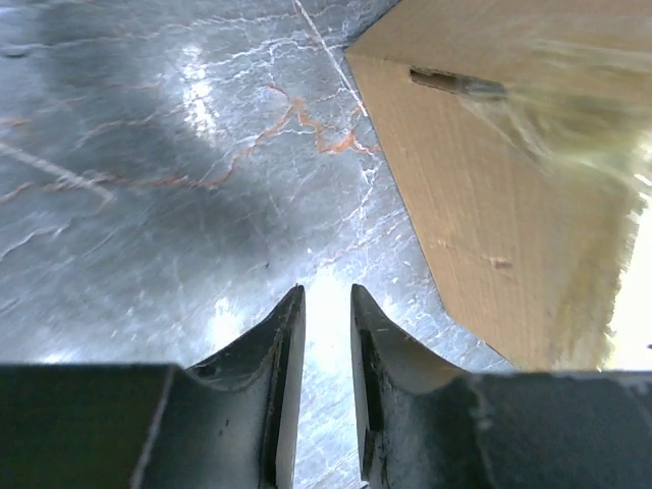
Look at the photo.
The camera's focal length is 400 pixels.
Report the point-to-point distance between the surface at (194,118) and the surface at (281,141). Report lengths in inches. Approximately 1.2 in.
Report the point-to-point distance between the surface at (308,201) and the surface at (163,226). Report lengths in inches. Approximately 2.1 in.
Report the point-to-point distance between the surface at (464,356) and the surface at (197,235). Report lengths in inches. Approximately 9.8 in.
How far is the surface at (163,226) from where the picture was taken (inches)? Approximately 4.9 in.
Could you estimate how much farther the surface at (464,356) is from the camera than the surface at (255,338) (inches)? Approximately 8.4 in.
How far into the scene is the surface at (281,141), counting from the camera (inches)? Approximately 5.2 in.
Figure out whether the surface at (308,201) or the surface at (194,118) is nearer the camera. The surface at (194,118).
